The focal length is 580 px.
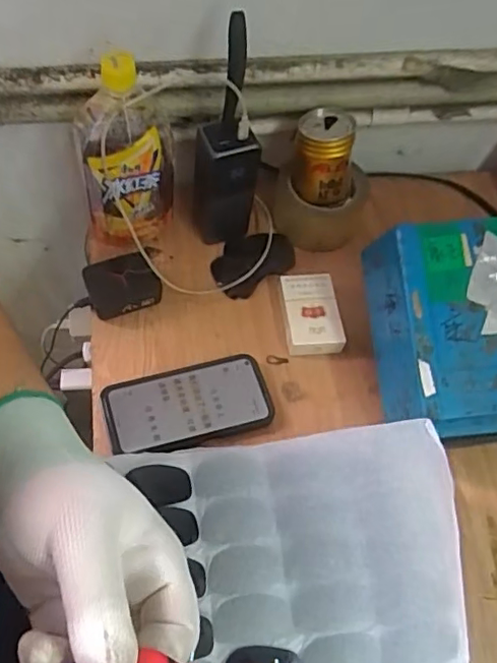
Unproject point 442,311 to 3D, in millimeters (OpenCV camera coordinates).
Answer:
(163, -9, 533)

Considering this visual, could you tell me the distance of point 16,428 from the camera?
271 mm

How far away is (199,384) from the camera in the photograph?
57.9 cm

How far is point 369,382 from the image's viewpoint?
2.066 feet

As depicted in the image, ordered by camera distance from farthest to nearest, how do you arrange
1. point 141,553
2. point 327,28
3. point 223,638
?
point 327,28 > point 223,638 > point 141,553

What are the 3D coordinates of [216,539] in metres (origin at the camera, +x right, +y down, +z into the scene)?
(-0.027, 0.160, 0.413)

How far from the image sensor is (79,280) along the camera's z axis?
880 mm

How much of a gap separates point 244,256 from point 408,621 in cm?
43.1

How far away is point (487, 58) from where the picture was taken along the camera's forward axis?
2.236ft

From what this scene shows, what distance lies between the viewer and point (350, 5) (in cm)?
69.6

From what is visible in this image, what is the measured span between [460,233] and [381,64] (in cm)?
22.3

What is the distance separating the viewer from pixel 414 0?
2.271 ft

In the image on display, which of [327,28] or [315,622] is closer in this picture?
[315,622]

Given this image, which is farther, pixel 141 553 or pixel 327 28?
pixel 327 28

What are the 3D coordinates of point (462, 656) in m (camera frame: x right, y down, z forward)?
(0.146, 0.231, 0.392)

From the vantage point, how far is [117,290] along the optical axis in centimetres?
62.6

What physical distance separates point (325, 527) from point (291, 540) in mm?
27

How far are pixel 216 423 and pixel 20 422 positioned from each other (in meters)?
0.301

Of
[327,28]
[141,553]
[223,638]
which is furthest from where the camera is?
[327,28]

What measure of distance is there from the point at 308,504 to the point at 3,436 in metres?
0.234

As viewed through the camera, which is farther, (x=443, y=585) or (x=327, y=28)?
(x=327, y=28)

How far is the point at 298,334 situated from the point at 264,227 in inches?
6.53

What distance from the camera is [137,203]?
0.622 m
